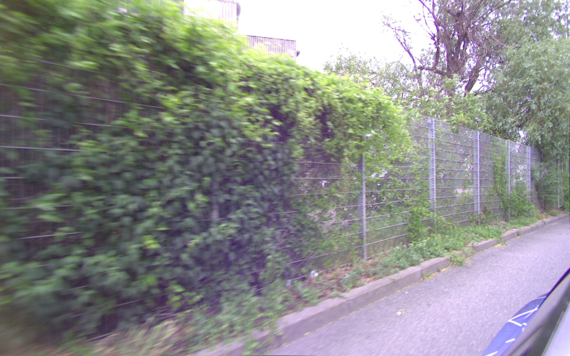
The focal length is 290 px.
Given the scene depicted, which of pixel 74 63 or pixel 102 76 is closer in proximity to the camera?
pixel 74 63

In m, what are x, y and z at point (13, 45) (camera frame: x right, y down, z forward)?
(-1.80, -0.84, 1.99)

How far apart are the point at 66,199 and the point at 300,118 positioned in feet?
7.57

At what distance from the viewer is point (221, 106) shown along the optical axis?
2.75 m

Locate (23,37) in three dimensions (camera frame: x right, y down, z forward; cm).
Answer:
(-175, -90, 200)

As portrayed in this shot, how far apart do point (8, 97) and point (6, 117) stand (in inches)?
5.7

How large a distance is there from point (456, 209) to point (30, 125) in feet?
26.8

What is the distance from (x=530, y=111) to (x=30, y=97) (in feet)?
51.5

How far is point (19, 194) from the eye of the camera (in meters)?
2.06

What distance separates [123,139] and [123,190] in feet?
1.28

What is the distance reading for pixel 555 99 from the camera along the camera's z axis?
10547mm

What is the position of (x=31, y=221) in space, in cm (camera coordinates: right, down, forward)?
(-190, 34, 225)

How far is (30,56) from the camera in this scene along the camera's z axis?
83.0 inches

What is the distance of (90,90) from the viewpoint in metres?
2.35

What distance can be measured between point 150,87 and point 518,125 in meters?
14.8

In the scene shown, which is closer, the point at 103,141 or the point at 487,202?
the point at 103,141

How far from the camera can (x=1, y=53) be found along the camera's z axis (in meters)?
2.12

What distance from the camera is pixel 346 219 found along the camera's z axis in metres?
7.64

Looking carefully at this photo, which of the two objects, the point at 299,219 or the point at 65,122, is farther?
the point at 299,219

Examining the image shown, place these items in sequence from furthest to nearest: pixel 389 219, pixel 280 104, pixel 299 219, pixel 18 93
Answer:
pixel 299 219
pixel 389 219
pixel 280 104
pixel 18 93

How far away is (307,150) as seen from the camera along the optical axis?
3.90 meters

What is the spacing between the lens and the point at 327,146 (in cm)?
393

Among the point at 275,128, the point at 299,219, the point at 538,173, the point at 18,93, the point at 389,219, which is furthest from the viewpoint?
the point at 299,219
